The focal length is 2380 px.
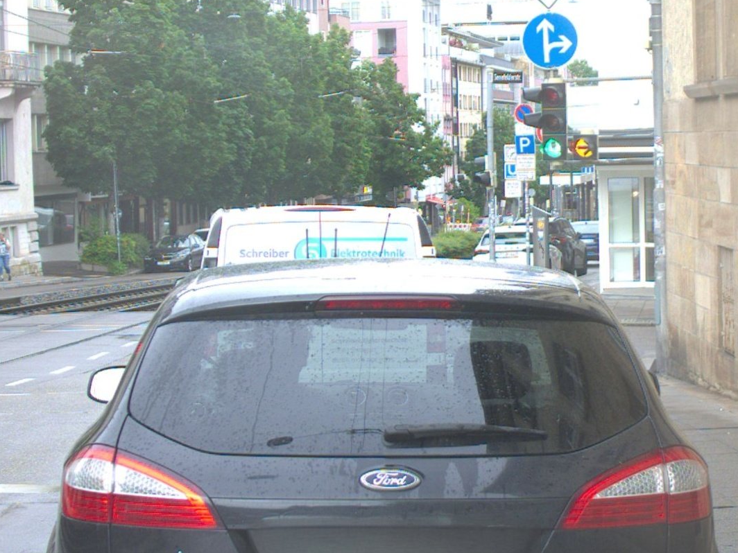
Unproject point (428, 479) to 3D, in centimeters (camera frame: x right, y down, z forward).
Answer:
(14, 47, 553)

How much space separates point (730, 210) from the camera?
70.2 ft

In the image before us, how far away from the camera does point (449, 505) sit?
18.1 feet

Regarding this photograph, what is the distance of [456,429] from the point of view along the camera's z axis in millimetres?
5568

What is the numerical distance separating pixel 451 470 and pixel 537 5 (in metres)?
19.4

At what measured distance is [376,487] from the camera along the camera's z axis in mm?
5535

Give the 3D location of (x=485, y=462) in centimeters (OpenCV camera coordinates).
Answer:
(27, 43, 554)

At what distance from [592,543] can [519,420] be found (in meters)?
0.33

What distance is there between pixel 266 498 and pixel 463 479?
1.51 feet

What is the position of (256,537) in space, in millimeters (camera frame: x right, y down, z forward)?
(-259, 600, 5501)

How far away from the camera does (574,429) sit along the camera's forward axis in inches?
220

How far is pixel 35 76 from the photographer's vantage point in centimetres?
7976

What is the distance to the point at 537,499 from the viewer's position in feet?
18.2

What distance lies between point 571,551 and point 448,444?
0.38 meters

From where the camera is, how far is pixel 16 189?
7999cm

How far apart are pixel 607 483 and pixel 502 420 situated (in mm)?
289

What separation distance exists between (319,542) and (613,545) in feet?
2.34

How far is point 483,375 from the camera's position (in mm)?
5538
